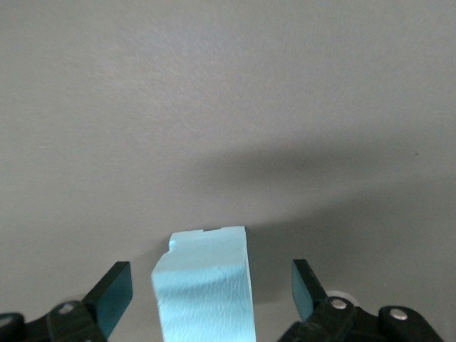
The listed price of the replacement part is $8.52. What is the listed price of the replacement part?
The replacement part is listed at $8.52.
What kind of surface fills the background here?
It is a plain, smooth grey surface.
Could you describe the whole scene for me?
A light blue, block-shaped object with a textured side sits at the bottom of the view against a plain grey surface. Two black gripper fingers with silver screws and bluish inner faces reach in on either side of it. Soft shadows fall across the surface to the right.
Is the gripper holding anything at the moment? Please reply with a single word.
No
